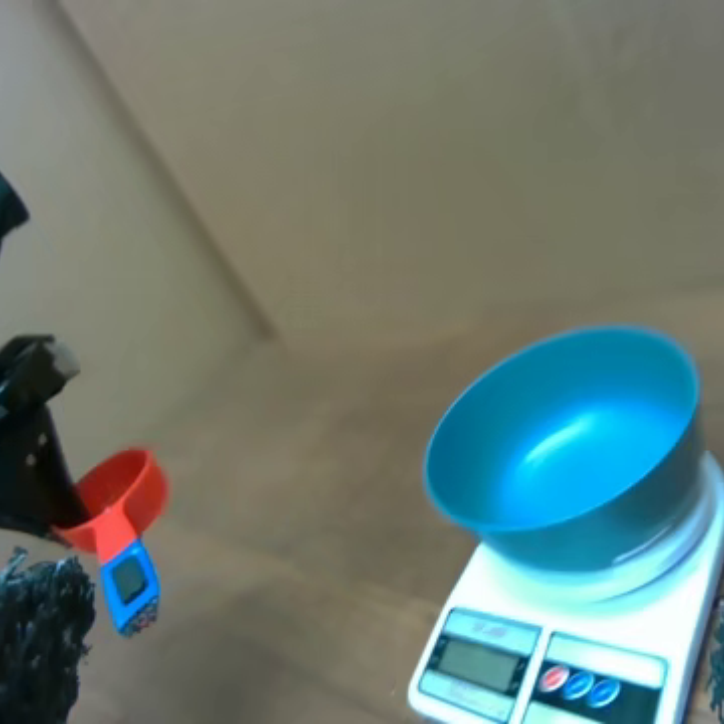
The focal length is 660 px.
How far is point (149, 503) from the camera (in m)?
0.352
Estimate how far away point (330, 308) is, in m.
0.951
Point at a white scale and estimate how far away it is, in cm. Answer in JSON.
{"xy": [560, 646], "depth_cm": 35.3}
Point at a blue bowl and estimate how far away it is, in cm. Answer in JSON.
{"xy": [564, 449], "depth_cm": 44.4}
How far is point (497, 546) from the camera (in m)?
0.350
